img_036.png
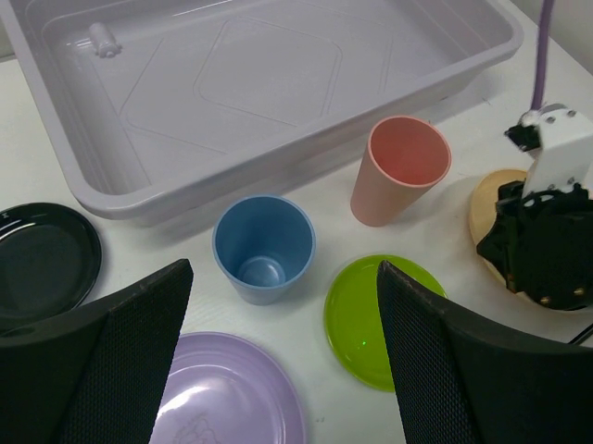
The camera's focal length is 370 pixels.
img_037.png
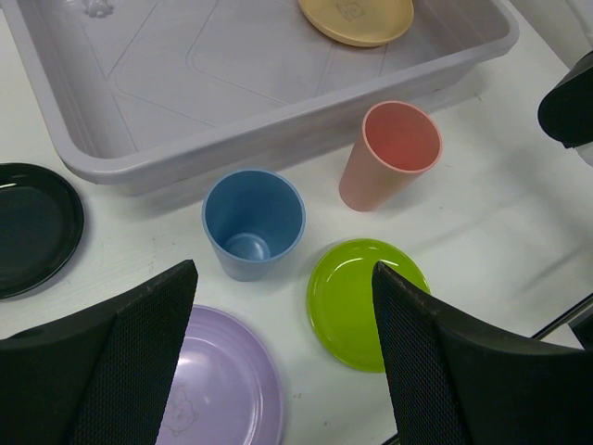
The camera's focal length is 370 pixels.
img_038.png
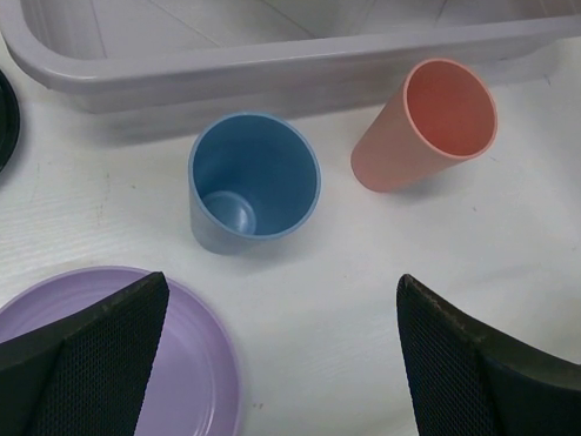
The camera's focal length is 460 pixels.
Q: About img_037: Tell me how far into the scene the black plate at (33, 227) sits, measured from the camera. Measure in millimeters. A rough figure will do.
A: Approximately 383 millimeters
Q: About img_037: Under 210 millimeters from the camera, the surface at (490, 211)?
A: No
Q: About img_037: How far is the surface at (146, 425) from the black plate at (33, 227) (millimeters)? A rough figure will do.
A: Approximately 373 millimeters
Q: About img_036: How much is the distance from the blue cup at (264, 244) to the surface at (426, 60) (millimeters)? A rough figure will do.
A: Approximately 431 millimeters
